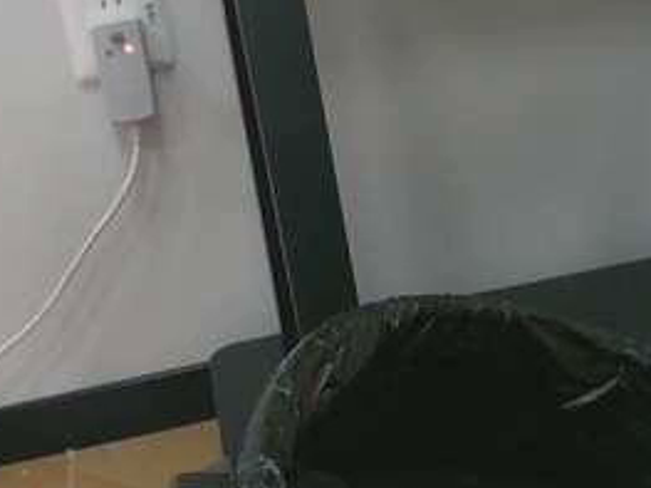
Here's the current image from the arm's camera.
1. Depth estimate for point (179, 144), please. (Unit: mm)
872 mm.
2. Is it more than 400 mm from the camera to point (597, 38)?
Yes.
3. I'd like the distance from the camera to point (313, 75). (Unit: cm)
59.5 cm.
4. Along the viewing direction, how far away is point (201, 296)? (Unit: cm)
92.5 cm.
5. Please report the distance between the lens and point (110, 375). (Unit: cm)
93.1 cm.
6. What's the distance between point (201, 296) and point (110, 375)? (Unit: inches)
4.7 in.
